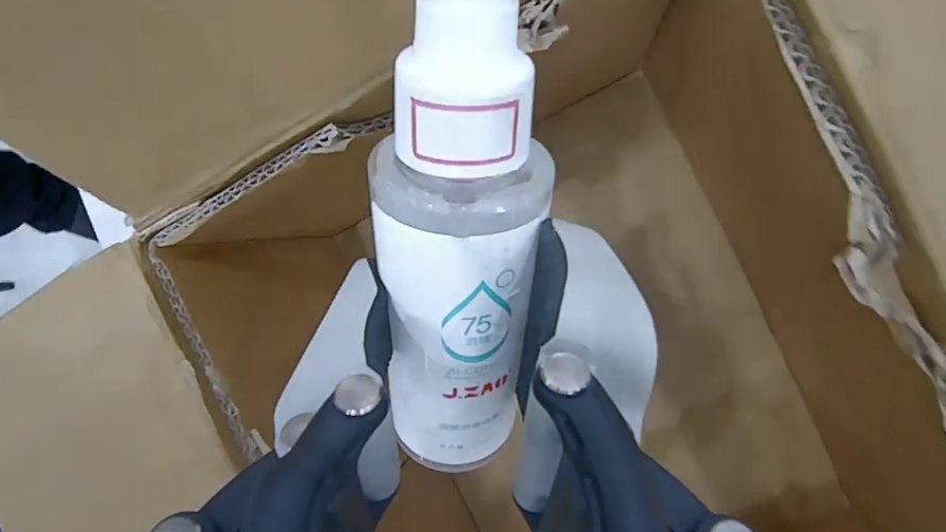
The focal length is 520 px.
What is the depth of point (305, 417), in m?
0.086
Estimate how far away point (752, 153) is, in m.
0.213
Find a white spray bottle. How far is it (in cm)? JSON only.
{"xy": [462, 184], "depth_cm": 9.6}
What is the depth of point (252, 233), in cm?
23.3
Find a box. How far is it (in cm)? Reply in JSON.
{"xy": [851, 91], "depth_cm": 14.4}
